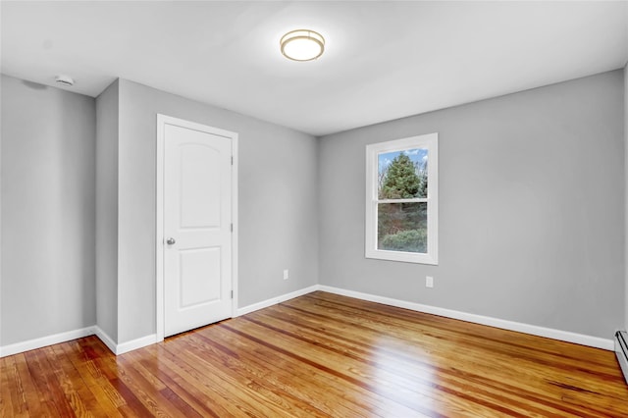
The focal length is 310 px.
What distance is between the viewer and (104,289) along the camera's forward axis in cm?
306

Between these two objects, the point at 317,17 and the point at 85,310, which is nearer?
the point at 317,17

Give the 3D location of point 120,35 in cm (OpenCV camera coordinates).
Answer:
(-136, -121, 220)

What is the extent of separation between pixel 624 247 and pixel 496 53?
1999mm

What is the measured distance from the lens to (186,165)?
10.9 feet

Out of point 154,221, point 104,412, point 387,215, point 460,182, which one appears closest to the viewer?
point 104,412

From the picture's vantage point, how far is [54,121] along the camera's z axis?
9.95 ft

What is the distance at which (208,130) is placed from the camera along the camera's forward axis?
3523 mm

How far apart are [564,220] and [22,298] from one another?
16.7 feet

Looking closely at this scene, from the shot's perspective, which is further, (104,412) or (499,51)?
(499,51)

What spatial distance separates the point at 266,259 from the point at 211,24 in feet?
9.37

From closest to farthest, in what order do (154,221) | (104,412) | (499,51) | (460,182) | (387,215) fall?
1. (104,412)
2. (499,51)
3. (154,221)
4. (460,182)
5. (387,215)

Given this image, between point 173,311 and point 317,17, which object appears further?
point 173,311

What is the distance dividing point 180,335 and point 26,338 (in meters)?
1.31

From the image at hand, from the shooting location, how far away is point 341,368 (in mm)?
2510

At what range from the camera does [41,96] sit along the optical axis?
296 cm

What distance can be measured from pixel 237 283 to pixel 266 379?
63.4 inches

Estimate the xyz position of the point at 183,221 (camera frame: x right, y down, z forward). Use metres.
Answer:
(-1.38, 0.13, 3.29)

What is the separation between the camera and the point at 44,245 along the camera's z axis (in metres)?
2.97

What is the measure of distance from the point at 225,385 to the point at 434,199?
2971 millimetres

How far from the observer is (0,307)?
2.74 m

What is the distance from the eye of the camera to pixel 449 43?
232 centimetres

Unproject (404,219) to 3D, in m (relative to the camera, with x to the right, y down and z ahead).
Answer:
(1.21, 0.14, 4.16)
